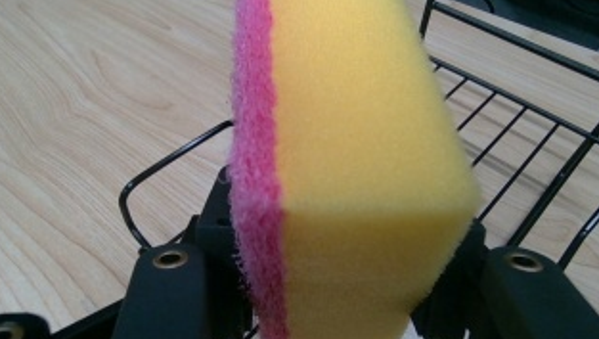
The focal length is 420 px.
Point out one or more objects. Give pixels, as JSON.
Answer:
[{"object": "yellow sponge", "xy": [362, 142]}]

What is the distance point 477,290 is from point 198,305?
4.9cm

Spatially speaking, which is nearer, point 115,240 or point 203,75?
point 115,240

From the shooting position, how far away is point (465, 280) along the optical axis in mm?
78

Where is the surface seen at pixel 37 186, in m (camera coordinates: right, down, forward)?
(-0.154, 0.010, 0.239)

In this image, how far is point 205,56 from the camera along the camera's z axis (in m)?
0.314

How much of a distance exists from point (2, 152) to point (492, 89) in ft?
0.977

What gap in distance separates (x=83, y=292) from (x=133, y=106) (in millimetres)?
132

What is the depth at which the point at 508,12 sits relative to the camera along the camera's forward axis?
1.541 meters

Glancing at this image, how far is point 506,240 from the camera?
0.213 meters

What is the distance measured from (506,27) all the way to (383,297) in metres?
0.334

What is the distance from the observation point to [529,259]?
0.243 ft

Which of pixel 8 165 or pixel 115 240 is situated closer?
pixel 115 240

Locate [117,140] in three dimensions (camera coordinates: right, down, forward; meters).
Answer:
(-0.115, -0.018, 0.261)

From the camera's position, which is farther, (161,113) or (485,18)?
(485,18)

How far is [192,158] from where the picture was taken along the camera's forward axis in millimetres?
251

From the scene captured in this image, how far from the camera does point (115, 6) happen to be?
1.185 ft

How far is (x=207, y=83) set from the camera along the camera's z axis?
0.967 ft
